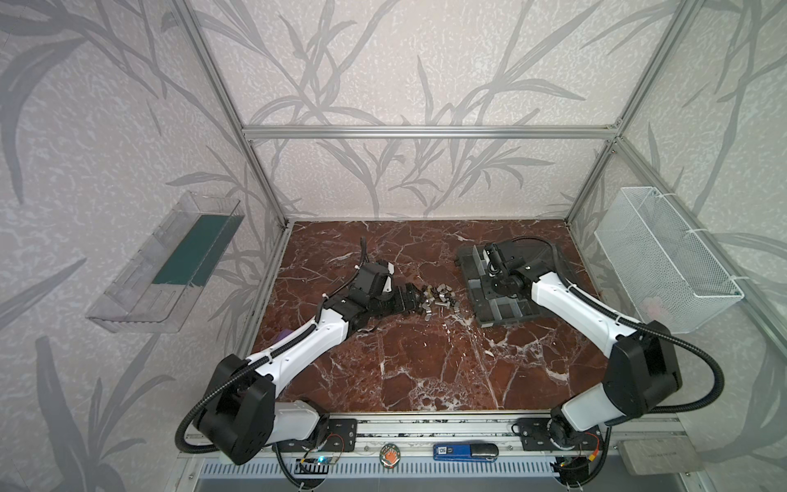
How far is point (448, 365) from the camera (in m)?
0.873
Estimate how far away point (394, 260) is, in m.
1.114
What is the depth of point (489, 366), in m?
0.867
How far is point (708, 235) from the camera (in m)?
0.690
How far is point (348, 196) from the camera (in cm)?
119.9
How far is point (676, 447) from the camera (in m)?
0.711
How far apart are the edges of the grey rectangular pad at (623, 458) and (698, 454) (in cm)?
17.6
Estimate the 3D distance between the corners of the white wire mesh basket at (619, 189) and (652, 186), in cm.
10.0
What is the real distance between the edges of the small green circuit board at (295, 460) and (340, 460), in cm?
10.5
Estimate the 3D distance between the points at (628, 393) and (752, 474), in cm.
47.6
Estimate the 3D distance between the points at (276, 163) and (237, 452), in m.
0.915
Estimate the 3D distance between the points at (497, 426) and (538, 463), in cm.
11.4
